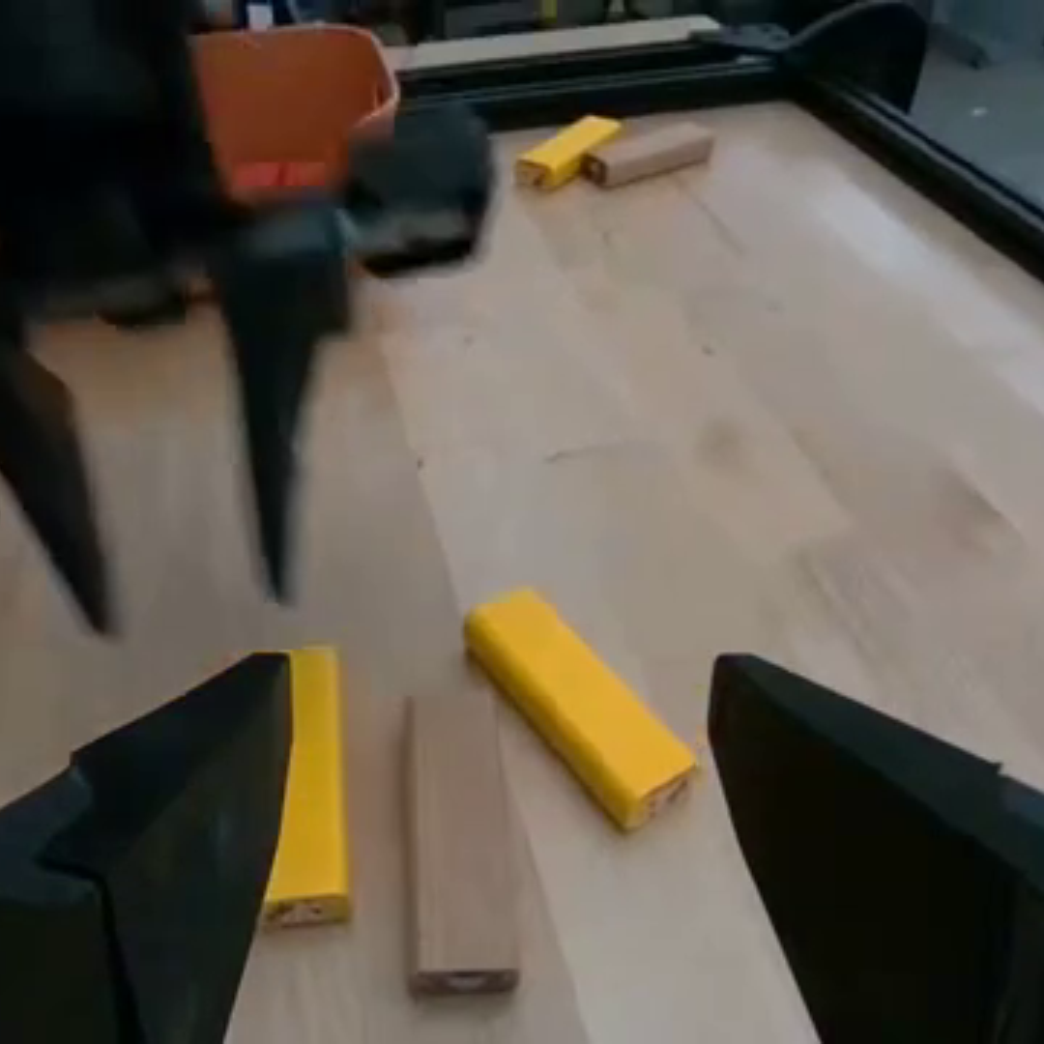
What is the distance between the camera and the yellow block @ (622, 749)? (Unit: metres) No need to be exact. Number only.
0.24
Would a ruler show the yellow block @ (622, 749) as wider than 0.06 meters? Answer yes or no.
No.
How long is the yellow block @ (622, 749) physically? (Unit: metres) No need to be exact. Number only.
0.07
